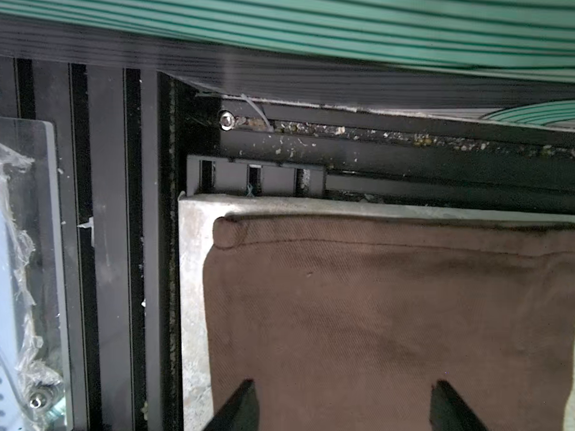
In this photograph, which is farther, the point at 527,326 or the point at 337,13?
the point at 527,326

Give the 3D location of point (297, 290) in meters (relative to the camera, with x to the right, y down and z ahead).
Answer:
(0.007, 0.042, 0.195)

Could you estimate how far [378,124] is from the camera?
21.6 centimetres

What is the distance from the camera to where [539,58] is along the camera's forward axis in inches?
3.66

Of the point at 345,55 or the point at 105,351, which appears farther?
the point at 105,351

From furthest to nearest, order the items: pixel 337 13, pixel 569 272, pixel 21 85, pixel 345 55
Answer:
pixel 21 85, pixel 569 272, pixel 345 55, pixel 337 13

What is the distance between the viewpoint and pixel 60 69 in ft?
0.641

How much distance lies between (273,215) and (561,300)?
0.180m

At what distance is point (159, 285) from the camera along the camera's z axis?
20.9cm

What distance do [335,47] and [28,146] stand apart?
182 mm

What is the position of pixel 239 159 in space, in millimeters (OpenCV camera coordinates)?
(-28, -33, 208)

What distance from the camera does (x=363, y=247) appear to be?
0.599 ft

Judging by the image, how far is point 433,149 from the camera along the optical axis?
0.699ft

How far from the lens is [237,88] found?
0.673ft

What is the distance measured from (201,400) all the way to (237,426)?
160mm

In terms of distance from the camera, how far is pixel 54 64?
195 mm

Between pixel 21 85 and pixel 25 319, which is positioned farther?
pixel 25 319

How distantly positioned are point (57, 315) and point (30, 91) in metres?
0.122

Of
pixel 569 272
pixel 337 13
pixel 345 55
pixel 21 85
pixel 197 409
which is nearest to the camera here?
pixel 337 13

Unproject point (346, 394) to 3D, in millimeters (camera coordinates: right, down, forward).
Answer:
(39, 107, 201)

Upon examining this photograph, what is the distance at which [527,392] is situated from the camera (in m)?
0.180

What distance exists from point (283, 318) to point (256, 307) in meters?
0.018

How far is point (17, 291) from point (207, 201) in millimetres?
125
